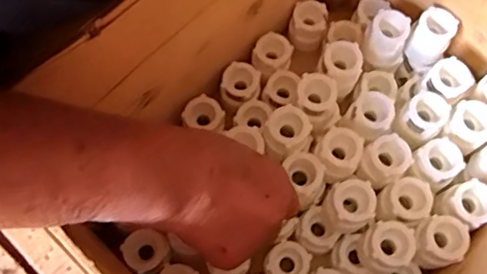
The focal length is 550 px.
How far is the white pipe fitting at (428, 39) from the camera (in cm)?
54.5
